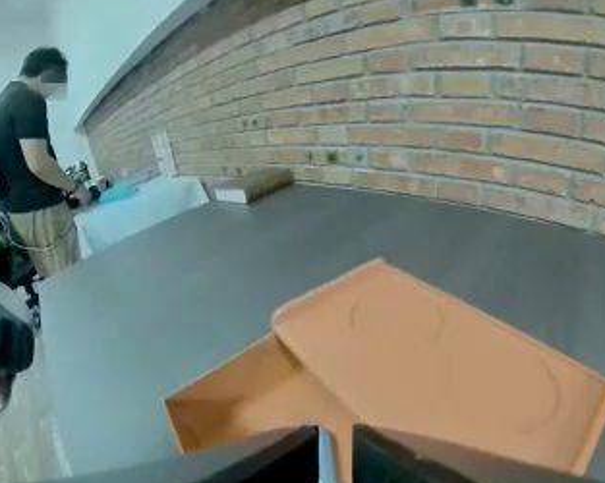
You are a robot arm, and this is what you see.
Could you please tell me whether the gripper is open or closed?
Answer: Slightly open
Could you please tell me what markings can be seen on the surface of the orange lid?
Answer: The lid has faint curved outlines on its surface.
Taking depth into account, what's the distance between the orange box at (453, 348) and pixel (192, 176)? (Unit: centimetres) Round it.
Answer: 155 cm
Determine whether pixel (393, 398) is located at a distance greater than 8 cm from the camera.
Answer: yes
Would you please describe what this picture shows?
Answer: A gripper is over a partly uncovered orange box on a grey table beside a brick wall, with a person in a dark shirt standing in the background.
the depth at pixel (192, 176)? (Unit: centimetres) Round it.
Answer: 151 cm
